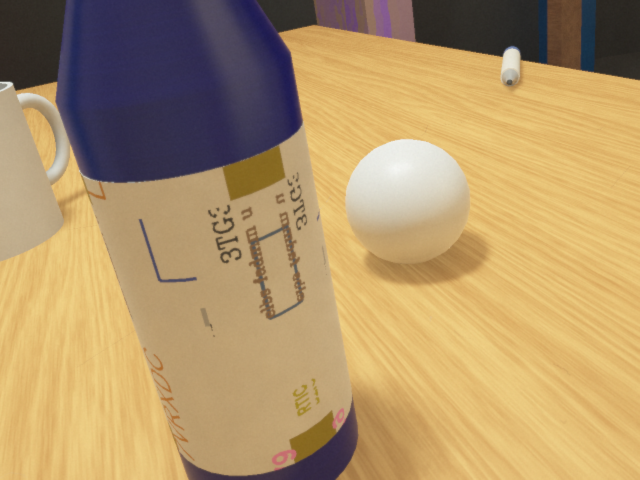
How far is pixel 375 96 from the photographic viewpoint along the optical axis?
0.592m

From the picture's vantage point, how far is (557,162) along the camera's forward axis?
37.3 cm

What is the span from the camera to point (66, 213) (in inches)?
17.18

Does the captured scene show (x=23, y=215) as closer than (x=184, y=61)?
No

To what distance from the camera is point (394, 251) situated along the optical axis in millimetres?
270

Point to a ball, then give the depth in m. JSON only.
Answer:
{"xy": [407, 201], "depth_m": 0.258}

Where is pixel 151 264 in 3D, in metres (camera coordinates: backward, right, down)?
(-0.144, -0.039, 0.006)

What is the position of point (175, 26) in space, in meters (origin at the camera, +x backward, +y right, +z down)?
(-0.126, -0.029, -0.043)

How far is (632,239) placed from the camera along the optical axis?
0.915 ft

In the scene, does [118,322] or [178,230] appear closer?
[178,230]

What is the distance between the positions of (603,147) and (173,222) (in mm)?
325

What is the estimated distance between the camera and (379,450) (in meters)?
0.191

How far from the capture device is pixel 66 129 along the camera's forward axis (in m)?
0.142

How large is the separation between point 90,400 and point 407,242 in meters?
0.141

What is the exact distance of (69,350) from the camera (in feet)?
0.895

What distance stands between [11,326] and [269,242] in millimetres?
211

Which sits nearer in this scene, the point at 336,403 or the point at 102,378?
the point at 336,403

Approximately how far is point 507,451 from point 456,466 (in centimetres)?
1.6
